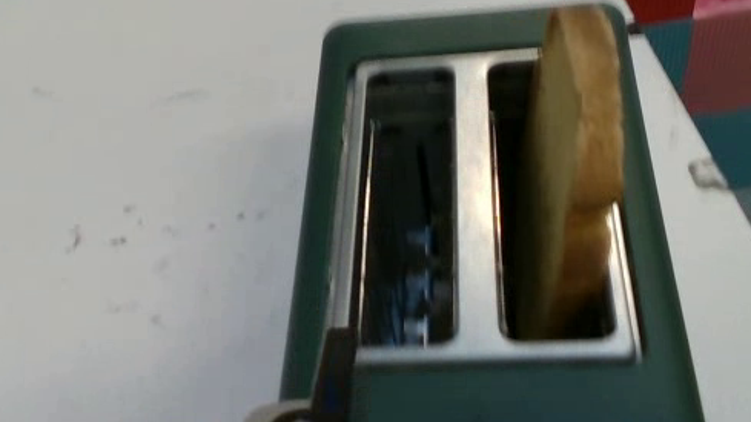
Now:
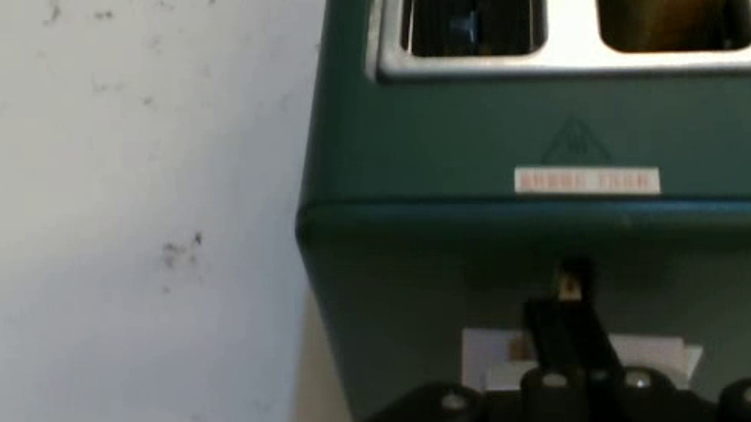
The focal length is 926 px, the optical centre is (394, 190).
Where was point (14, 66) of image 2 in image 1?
[40, 290]
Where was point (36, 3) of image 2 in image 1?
[59, 231]
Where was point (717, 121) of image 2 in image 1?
[586, 403]
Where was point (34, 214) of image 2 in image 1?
out of view
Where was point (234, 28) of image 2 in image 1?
[230, 250]
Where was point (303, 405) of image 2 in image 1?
out of view
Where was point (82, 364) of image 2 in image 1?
out of view
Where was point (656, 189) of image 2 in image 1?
out of view
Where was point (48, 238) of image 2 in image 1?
out of view
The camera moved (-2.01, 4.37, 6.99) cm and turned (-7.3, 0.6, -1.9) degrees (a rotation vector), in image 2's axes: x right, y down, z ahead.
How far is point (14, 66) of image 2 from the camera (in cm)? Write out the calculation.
Same point in image 1: (40, 290)
Lens distortion: small
With the camera's turn undone = (40, 290) rotated by (7.3, -0.6, 1.9) degrees = (29, 160)
Parallax in y = 160 - 66 = 94 px
Pixels from centre = 160 - 190 = -30 px
Depth = (focal length · move down - pixels from centre · move ahead) / parallax = (926 · 4.37 - (-30) · 6.99) / 94 = (4046.62 - (-209.7)) / 94 = 4256.32 / 94 = 45.3 cm
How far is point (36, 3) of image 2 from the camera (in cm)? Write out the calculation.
Same point in image 1: (59, 231)
Lens distortion: small
With the camera's turn undone = (59, 231) rotated by (7.3, -0.6, 1.9) degrees = (48, 101)
Parallax in y = 101 - 3 = 98 px
Pixels from centre = 101 - 190 = -89 px
Depth = (focal length · move down - pixels from centre · move ahead) / parallax = (926 · 4.37 - (-89) · 6.99) / 98 = (4046.62 - (-622.11)) / 98 = 4668.73 / 98 = 47.6 cm
